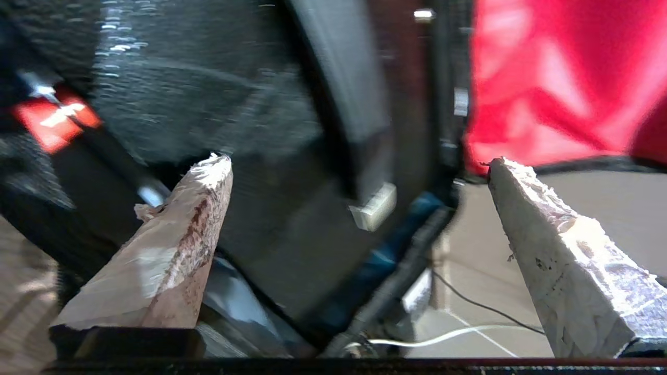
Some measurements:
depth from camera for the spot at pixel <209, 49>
0.112 metres.
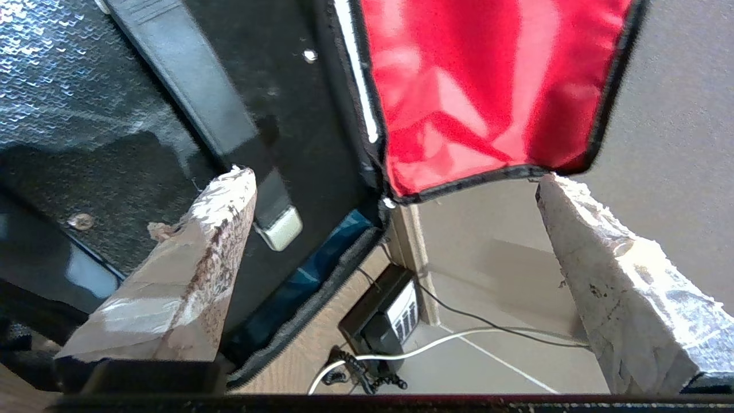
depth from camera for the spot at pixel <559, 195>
0.107 metres.
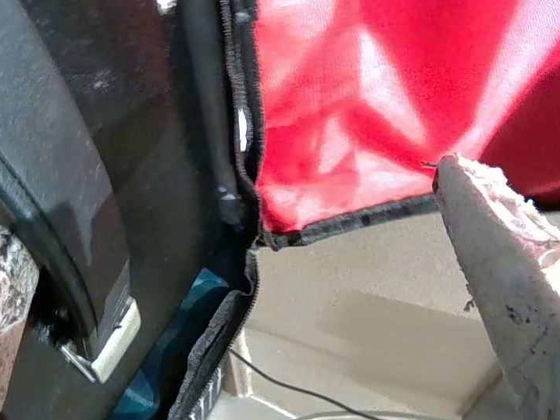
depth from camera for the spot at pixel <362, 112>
0.232 metres.
